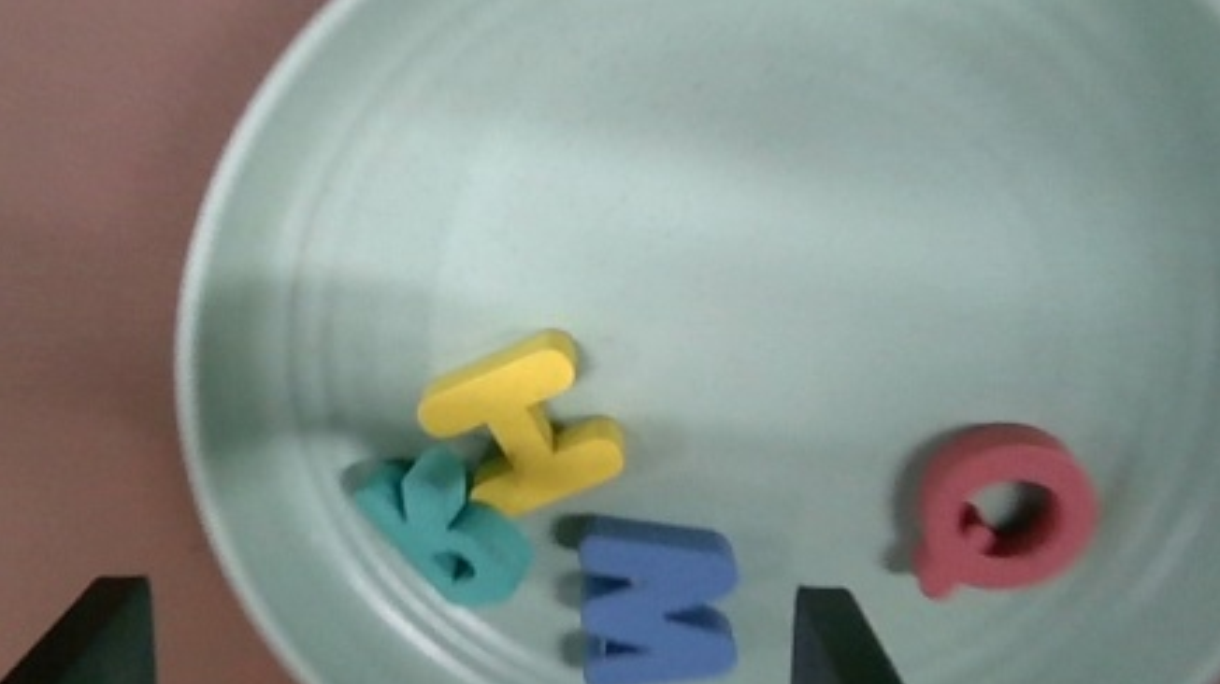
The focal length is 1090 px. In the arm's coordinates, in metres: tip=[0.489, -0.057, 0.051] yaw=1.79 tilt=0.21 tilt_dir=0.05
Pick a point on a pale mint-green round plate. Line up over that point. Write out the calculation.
Pale mint-green round plate: at (876, 141)
Spot straight below the gripper: (499, 481)
Offset right in the image ≈ 0.069 m
Offset up in the image ≈ 0.065 m
Image right, in the arm's axes = (cos(yaw), sin(yaw)) = (cos(1.79), sin(1.79)) = (-0.217, 0.976)
Image up, in the arm's axes = (-sin(yaw), cos(yaw)) = (-0.976, -0.217)
Move = offset right × image right + offset up × image up = 0.069 × (-0.217, 0.976) + 0.065 × (-0.976, -0.217) = (-0.078, 0.053) m
Goal = tip + move = (0.489, -0.057) + (-0.078, 0.053) = (0.411, -0.004) m
Distance to move = √((-0.078)² + 0.053²) = 0.094 m
Lined up before moving (within 0.02 m)? 0.094 ≥ 0.02, so no
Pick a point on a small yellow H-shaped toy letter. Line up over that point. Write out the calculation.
Small yellow H-shaped toy letter: at (495, 393)
Spot straight below the gripper: (499, 481)
Offset right in the image ≈ -0.001 m
Offset up in the image ≈ 0.019 m
Image right, in the arm's axes = (cos(yaw), sin(yaw)) = (cos(1.79), sin(1.79)) = (-0.217, 0.976)
Image up, in the arm's axes = (-sin(yaw), cos(yaw)) = (-0.976, -0.217)
Move = offset right × image right + offset up × image up = -0.001 × (-0.217, 0.976) + 0.019 × (-0.976, -0.217) = (-0.018, -0.005) m
Goal = tip + move = (0.489, -0.057) + (-0.018, -0.005) = (0.471, -0.062) m
Distance to move = √((-0.018)² + (-0.005)²) = 0.019 m
Lined up before moving (within 0.02 m)? 0.019 < 0.02, so yes
